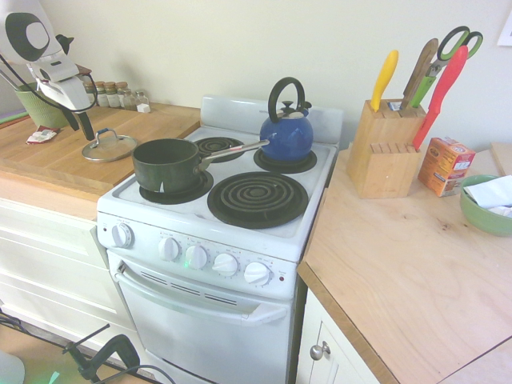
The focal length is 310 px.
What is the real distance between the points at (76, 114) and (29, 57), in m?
0.173
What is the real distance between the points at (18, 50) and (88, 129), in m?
0.247
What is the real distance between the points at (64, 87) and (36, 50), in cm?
9.5
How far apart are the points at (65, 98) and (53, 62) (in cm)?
8.0
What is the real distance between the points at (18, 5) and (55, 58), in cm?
11.6
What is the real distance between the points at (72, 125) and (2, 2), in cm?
32.8
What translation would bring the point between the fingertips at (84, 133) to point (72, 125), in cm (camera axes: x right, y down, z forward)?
-3.7, -2.4, 0.6
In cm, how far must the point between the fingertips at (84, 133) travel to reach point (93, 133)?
5.1
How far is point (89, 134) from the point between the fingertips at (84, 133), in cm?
5.2
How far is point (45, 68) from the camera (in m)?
0.693
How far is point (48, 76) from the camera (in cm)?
68.8
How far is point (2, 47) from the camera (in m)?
0.592
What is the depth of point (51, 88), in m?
0.777
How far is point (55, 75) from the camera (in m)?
0.691
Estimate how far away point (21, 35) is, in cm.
59.4
